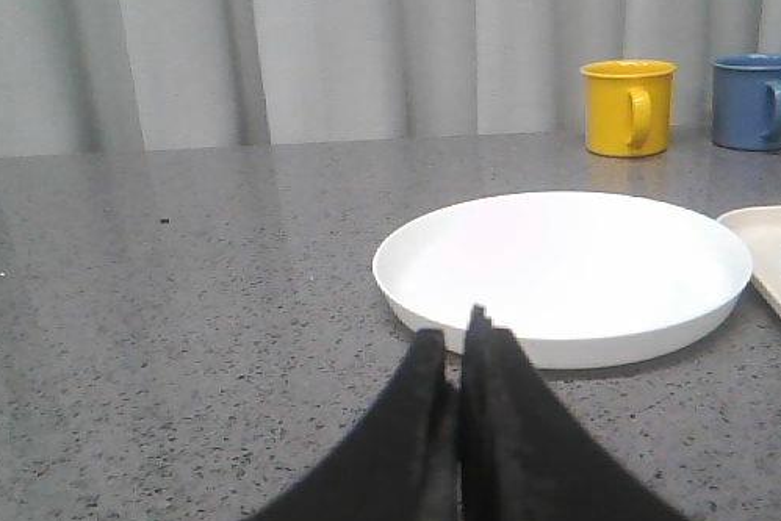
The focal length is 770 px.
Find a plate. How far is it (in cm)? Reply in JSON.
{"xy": [600, 280], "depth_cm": 39.9}
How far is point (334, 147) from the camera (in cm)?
70.9
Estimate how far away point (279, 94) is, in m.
0.71
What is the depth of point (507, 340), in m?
0.12
